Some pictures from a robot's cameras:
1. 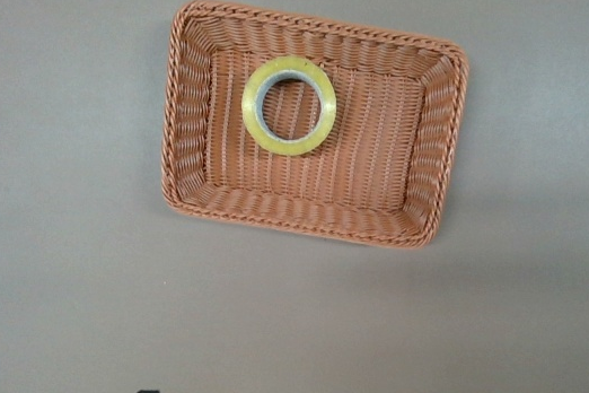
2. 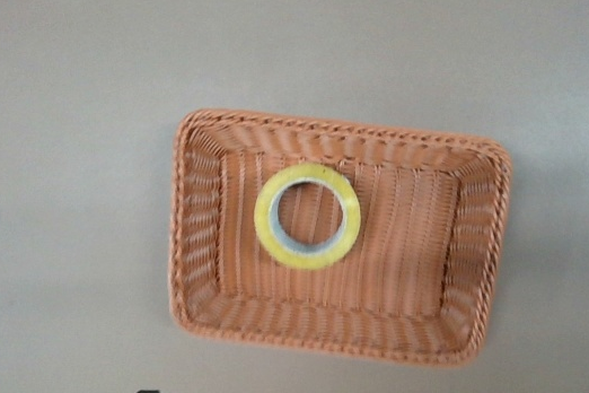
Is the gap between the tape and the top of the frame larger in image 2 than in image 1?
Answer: yes
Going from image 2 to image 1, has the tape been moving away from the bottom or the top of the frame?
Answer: the bottom
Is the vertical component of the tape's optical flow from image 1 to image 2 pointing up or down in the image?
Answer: down
